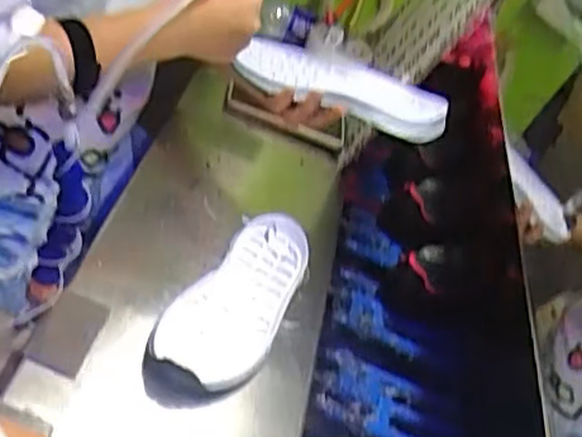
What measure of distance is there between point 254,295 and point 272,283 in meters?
0.046

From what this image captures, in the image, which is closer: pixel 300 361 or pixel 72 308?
pixel 72 308

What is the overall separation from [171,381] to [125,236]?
23.9cm

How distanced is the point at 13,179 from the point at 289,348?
37.7 cm

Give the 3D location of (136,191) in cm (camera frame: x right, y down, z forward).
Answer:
(-18.6, -3.2, 88.3)

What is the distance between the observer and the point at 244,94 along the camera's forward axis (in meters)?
1.020

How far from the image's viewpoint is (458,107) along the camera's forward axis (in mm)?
1150

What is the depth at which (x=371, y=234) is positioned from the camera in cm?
103.7

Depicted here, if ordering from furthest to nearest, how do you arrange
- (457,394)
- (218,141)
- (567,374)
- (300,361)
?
(218,141)
(567,374)
(457,394)
(300,361)

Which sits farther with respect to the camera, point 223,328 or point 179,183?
point 179,183

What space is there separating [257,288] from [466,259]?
0.269m

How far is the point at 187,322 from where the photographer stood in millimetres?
679

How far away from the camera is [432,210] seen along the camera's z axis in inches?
39.68

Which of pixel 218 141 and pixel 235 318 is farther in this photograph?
pixel 218 141

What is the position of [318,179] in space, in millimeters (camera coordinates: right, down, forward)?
(40, -58, 1130)

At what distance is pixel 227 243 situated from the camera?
29.93 inches

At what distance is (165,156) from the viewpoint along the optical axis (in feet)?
3.188

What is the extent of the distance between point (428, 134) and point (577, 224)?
1.113 feet

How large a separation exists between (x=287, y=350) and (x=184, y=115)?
497 mm

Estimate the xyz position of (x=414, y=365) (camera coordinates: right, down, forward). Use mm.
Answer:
(146, 174, 870)

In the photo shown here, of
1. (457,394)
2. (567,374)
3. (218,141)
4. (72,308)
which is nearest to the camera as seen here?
(72,308)

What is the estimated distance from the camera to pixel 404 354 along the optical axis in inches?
34.45

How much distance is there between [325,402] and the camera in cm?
74.3
